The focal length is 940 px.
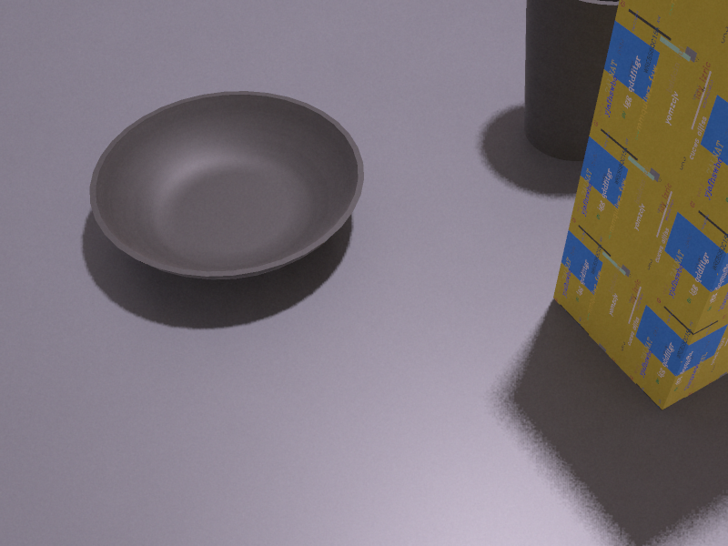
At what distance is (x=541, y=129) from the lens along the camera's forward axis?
20.13 inches

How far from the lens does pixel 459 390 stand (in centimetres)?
41.7

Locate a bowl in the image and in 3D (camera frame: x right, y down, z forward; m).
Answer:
[227,185], at (-0.073, -0.047, 0.501)

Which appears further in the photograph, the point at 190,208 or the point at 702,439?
the point at 190,208

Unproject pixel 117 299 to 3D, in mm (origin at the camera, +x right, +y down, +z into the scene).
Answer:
(-118, 13, 453)

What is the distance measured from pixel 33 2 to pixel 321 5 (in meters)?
0.192

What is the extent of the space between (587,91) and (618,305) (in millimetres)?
127

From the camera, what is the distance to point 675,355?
0.384 m

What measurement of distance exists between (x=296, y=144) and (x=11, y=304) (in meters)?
0.167

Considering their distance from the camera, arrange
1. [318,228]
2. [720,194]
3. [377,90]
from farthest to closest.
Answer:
[377,90], [318,228], [720,194]

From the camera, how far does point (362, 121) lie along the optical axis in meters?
0.542

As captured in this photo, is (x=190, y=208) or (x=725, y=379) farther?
(x=190, y=208)

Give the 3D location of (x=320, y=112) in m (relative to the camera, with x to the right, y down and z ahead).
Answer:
(-0.023, -0.086, 0.502)

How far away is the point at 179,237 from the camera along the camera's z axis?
475 millimetres

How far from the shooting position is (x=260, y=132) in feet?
1.688

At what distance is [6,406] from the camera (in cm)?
41.3

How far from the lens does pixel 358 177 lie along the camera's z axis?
0.467 m

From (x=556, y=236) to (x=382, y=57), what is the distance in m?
0.177
